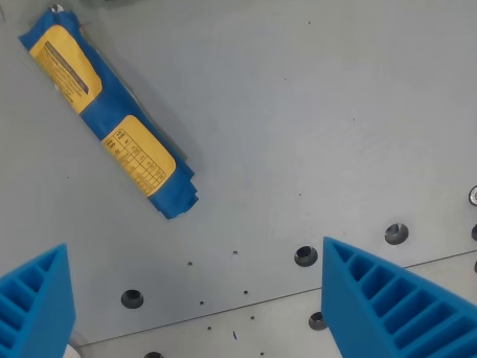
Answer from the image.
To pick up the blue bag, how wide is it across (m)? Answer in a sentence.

I'd estimate 0.036 m.

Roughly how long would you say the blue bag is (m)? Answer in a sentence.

That's around 0.152 m.

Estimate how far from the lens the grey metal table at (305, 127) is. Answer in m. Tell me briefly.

Roughly 0.446 m from the viewpoint.

